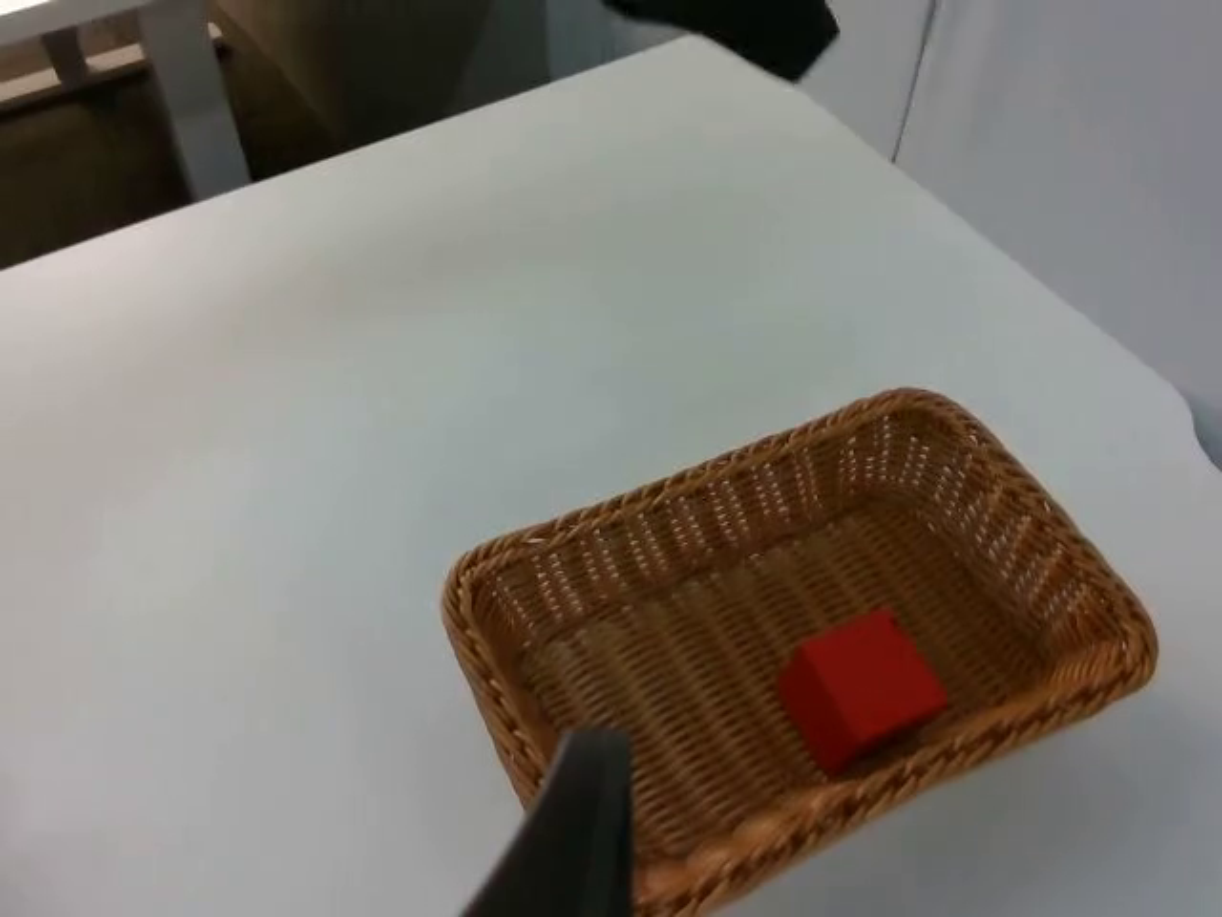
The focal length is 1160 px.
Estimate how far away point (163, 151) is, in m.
2.02
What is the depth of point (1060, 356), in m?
0.73
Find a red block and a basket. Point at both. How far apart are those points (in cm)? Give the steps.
Red block: pixel (860, 682), depth ≈ 50.9 cm
Basket: pixel (652, 612), depth ≈ 58.9 cm
Gap in the image plane ≈ 9.0 cm
Depth gap = 58.9 − 50.9 = 8.0 cm
Straight-line distance = √(gap in the image plane² + depth gap²) = √(9.0² + 8.0²) = 12.0 cm
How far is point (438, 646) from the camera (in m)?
0.59
